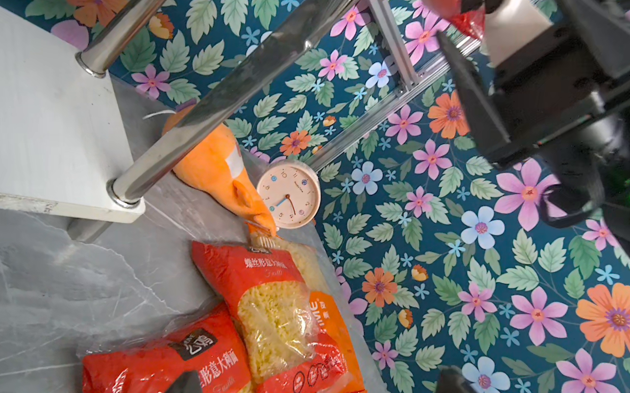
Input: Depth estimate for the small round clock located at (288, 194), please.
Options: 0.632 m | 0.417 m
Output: 0.632 m
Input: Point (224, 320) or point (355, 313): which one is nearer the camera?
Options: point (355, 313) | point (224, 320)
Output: point (224, 320)
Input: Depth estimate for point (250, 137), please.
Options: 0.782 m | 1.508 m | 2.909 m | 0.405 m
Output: 0.782 m
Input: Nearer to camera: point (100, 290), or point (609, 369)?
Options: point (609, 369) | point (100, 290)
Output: point (100, 290)
